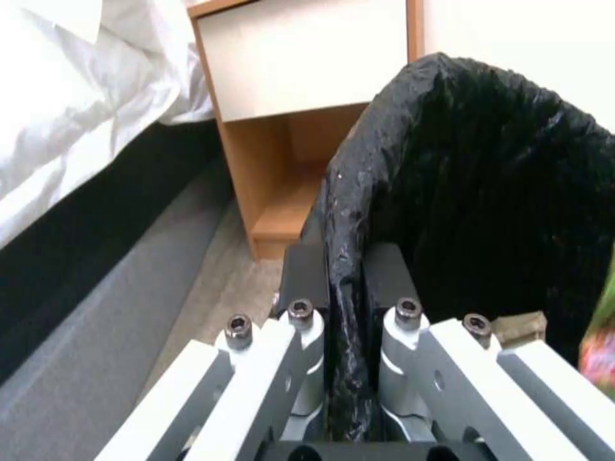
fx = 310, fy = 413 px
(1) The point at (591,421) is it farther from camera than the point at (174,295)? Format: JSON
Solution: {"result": false}
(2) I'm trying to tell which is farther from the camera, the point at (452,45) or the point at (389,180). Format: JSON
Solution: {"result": "point at (452,45)"}
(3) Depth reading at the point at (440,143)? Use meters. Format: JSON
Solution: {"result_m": 0.156}
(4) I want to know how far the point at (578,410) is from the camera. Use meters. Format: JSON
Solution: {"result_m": 0.062}
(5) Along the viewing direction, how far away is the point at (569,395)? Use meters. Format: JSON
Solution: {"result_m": 0.065}
